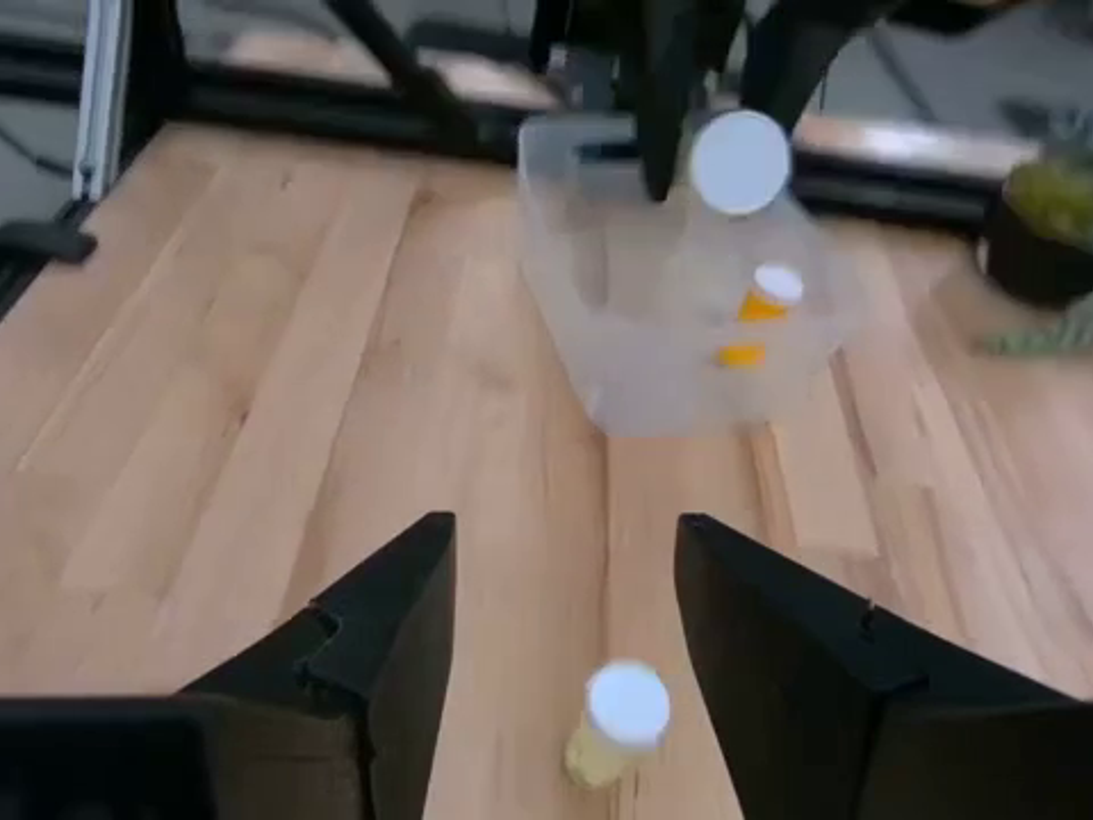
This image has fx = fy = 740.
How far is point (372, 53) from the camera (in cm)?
50.4
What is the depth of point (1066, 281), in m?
0.483
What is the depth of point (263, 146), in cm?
54.2
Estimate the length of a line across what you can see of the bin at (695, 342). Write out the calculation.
Physical size ≈ 17.6 cm
Opposite edges: (527, 279), (839, 268)
Size in pixels = √((839 − 527)² + (279 − 268)²) = 312 px
